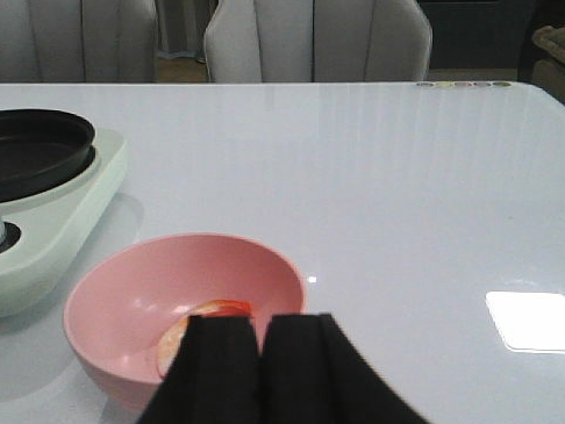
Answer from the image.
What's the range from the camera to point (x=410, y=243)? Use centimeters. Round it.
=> From the viewpoint of this photo, point (x=410, y=243) is 50 cm away.
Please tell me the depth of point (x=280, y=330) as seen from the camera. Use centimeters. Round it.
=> The depth of point (x=280, y=330) is 11 cm.
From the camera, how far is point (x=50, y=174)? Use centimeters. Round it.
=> The distance between the lens and point (x=50, y=174) is 43 cm.
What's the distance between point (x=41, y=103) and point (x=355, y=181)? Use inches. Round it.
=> The actual distance between point (x=41, y=103) and point (x=355, y=181) is close to 20 in.
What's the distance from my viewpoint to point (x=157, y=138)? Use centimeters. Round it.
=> Seen from the camera, point (x=157, y=138) lies at a depth of 71 cm.
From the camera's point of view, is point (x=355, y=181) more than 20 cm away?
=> Yes.
